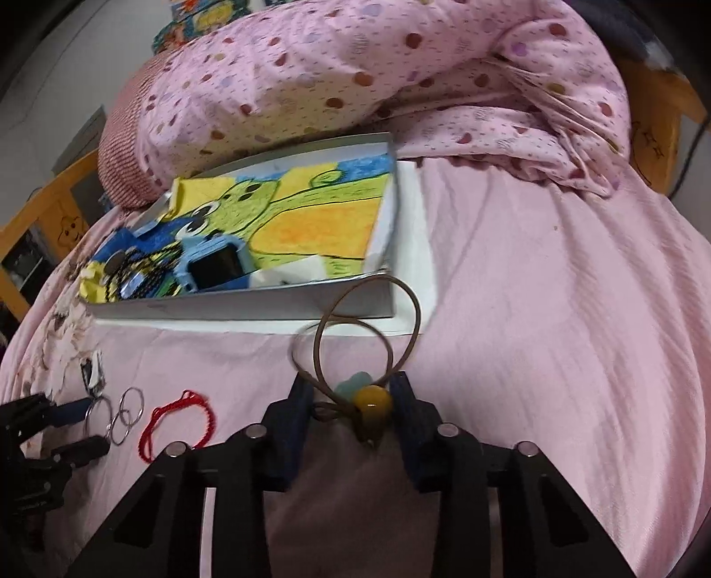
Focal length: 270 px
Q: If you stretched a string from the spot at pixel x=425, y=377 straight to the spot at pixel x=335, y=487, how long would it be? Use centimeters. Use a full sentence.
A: The segment joining the spot at pixel x=425, y=377 and the spot at pixel x=335, y=487 has a length of 6.0cm.
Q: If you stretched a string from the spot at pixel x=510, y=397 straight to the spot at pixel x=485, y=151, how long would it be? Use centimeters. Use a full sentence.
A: The segment joining the spot at pixel x=510, y=397 and the spot at pixel x=485, y=151 has a length of 24.5cm.
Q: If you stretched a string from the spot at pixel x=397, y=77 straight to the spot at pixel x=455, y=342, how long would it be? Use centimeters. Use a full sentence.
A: The segment joining the spot at pixel x=397, y=77 and the spot at pixel x=455, y=342 has a length of 26.1cm.
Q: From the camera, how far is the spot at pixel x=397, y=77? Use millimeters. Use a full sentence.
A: The spot at pixel x=397, y=77 lies at roughly 198mm from the camera.
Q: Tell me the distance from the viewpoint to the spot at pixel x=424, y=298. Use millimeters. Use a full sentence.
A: The spot at pixel x=424, y=298 sits 149mm from the camera.
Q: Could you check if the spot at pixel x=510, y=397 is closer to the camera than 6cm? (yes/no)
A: No.
